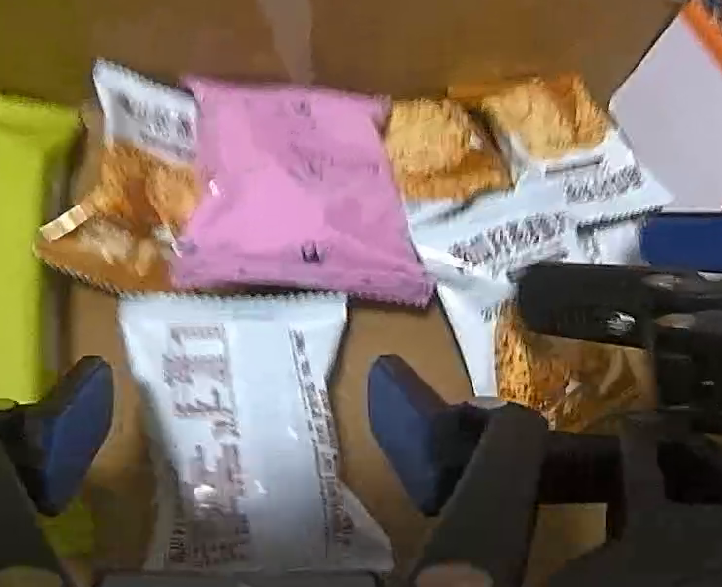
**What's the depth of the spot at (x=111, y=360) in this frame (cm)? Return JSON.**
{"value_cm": 19.6}

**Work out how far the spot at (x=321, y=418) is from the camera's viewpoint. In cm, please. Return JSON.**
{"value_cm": 18.9}

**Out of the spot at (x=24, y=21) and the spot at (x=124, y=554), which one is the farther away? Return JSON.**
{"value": "spot at (x=24, y=21)"}

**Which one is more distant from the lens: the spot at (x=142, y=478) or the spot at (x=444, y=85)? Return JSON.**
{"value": "spot at (x=444, y=85)"}

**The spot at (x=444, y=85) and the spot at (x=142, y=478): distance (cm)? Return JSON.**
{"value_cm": 18.5}

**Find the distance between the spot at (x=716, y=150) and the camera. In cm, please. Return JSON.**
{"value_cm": 27.3}

